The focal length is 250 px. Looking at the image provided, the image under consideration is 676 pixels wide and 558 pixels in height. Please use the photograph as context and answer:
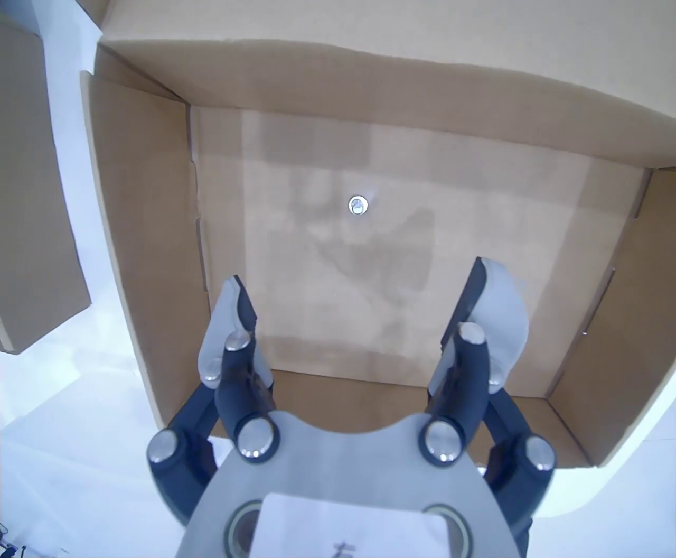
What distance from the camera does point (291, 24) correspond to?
0.085 meters

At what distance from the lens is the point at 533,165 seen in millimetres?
158

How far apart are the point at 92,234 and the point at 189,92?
14.2cm

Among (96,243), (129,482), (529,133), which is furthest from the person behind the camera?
(129,482)

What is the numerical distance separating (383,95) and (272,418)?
0.447 ft

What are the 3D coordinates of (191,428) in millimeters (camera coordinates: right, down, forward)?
(-49, 51, 75)

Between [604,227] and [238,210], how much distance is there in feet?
0.826

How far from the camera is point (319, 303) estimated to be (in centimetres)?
19.4

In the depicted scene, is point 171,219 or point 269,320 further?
point 269,320

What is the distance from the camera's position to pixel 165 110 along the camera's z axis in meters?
0.127

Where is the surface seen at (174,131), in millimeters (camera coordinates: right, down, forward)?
(-98, -76, 136)

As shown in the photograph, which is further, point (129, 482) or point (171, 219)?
point (129, 482)

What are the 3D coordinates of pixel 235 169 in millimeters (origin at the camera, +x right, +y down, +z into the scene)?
(-72, -63, 160)

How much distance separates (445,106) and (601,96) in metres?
0.060

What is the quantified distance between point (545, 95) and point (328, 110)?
10.2 centimetres

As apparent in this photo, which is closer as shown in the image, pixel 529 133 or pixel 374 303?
pixel 529 133

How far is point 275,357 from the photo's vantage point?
213mm

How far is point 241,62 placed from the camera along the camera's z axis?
0.330 ft

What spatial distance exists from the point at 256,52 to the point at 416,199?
11.6 centimetres

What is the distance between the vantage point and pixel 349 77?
0.105m

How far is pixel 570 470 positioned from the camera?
0.905ft

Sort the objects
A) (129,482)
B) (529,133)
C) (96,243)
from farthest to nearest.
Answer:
1. (129,482)
2. (96,243)
3. (529,133)

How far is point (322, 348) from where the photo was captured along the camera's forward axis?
0.685ft
